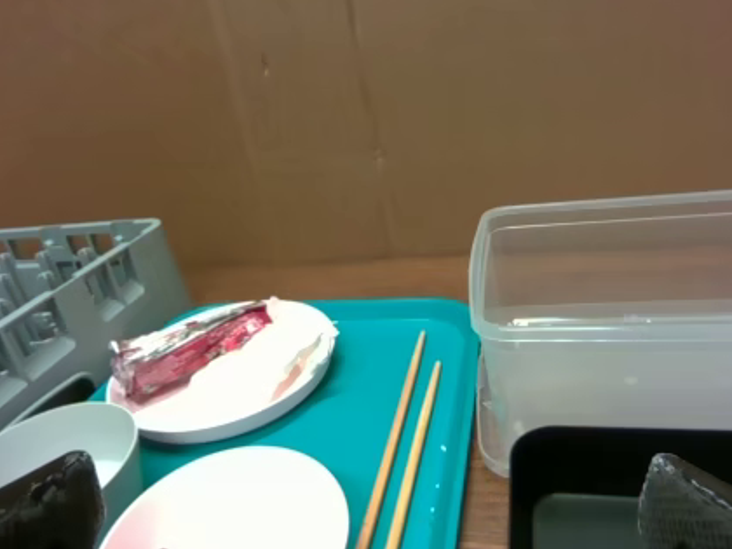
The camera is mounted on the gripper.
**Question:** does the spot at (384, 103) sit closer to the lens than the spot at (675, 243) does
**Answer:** No

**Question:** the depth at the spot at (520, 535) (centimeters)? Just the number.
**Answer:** 28.8

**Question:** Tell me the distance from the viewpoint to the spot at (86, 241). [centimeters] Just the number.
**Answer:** 61.6

